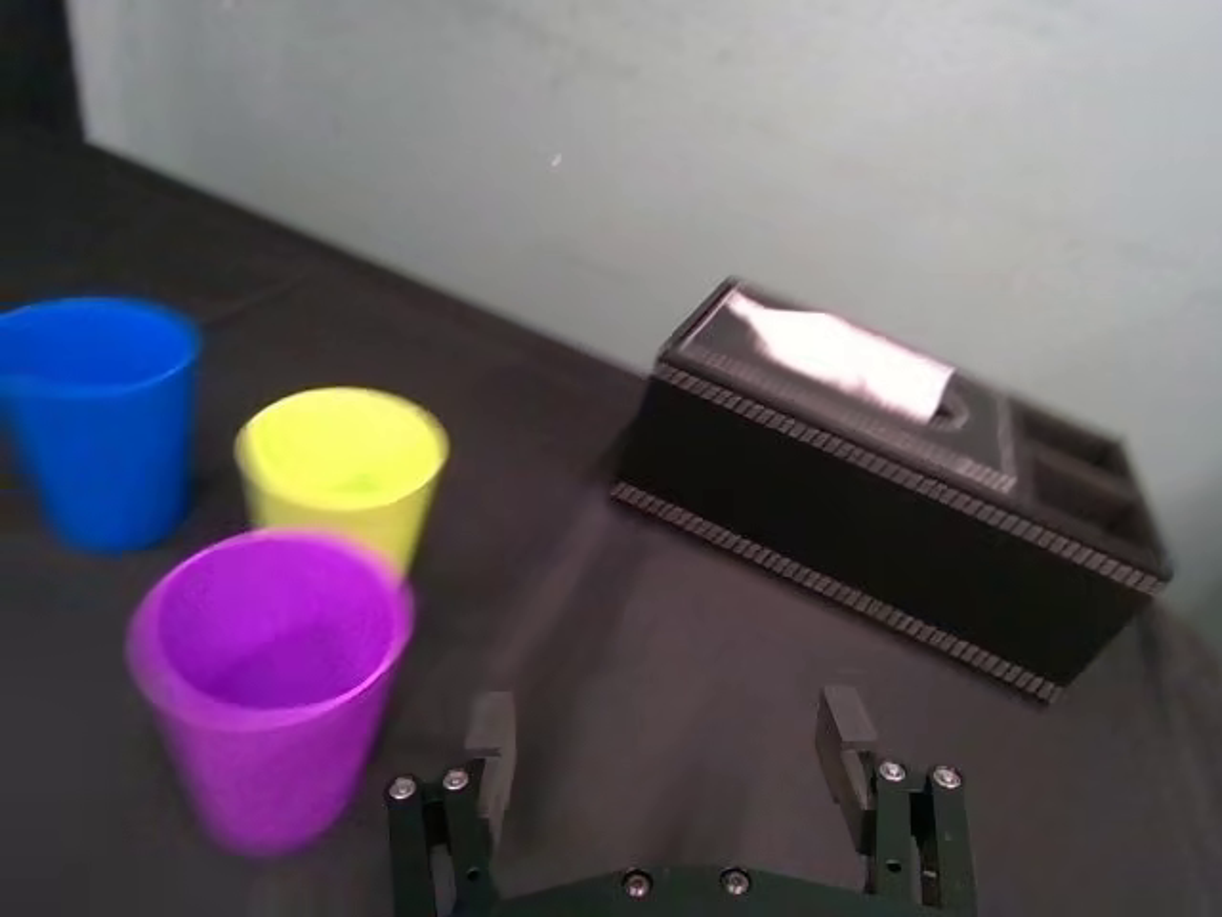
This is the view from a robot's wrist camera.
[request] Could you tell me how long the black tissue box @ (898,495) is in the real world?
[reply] roughly 0.237m
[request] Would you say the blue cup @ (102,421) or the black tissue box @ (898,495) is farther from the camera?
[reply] the black tissue box
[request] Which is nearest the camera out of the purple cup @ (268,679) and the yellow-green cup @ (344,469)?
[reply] the purple cup
